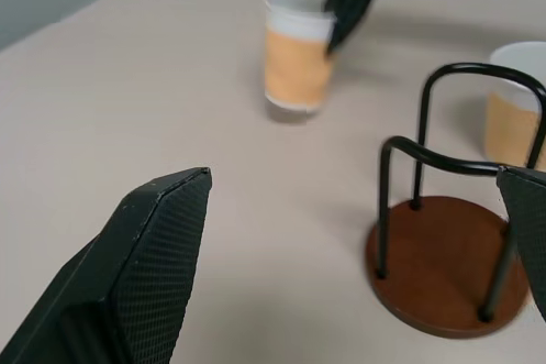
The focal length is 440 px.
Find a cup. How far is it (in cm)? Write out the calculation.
Pixel: (298, 64)
Endpoints: (266, 52), (325, 53)
Size in the image = sqrt((325 - 266)^2 + (53 - 52)^2) = 59 px
True size: about 5.1 cm
Depth = focal length * true size / size in the image = 440 * 5.1 / 59 = 38.0 cm
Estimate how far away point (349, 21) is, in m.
0.35
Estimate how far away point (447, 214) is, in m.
0.30
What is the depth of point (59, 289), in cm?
6.0
